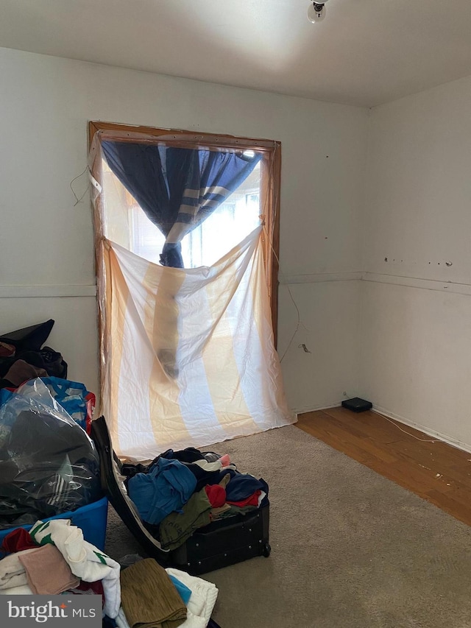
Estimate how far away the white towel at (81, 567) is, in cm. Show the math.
Edges: (35, 523), (119, 610)
Real span ≈ 37.2 cm
Span in pixels = √((119 − 35)² + (610 − 523)²) = 121 px
Focal length ≈ 500 px
Depth = focal length × real span ÷ span in pixels = 500 × 37.2 ÷ 121 = 153.7 cm
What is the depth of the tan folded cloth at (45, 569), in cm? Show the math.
Edges: (40, 547), (58, 594)
Real span ≈ 14.8 cm
Span in pixels = √((58 − 40)² + (594 − 547)²) = 50 px
Depth = focal length × real span ÷ span in pixels = 500 × 14.8 ÷ 50 = 148.0 cm
